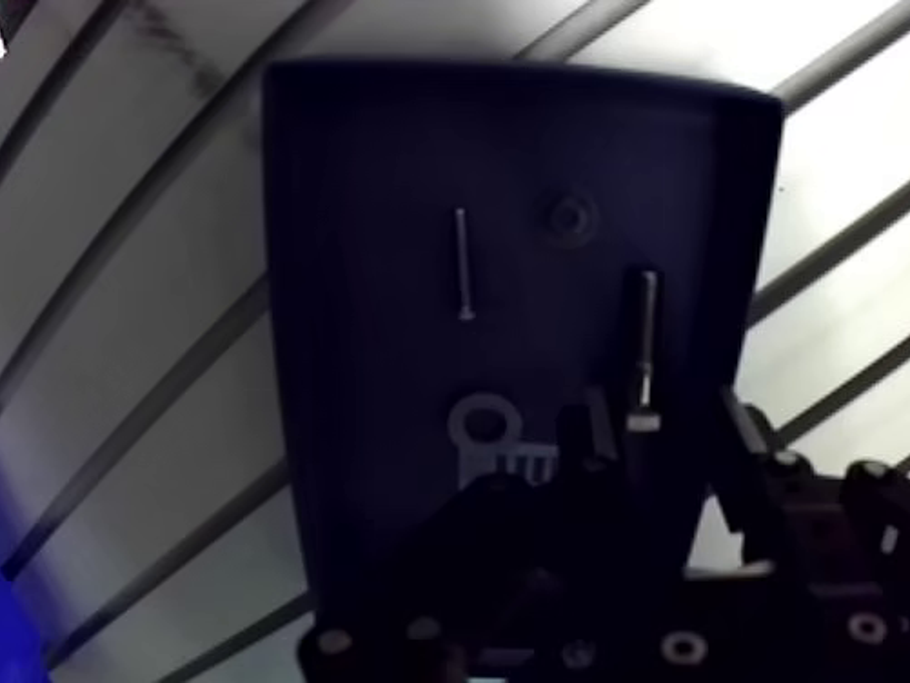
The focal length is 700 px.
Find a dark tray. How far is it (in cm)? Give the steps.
Pixel: (540, 146)
Opposite edges: (275, 335), (741, 335)
Size in the image = 741 - 275 = 466 px
Physical size ~ 12.5 cm
Depth = focal length * physical size / size in the image = 700 * 12.5 / 466 = 18.8 cm
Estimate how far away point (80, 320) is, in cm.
20.3
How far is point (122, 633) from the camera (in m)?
0.277
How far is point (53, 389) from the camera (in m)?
0.215
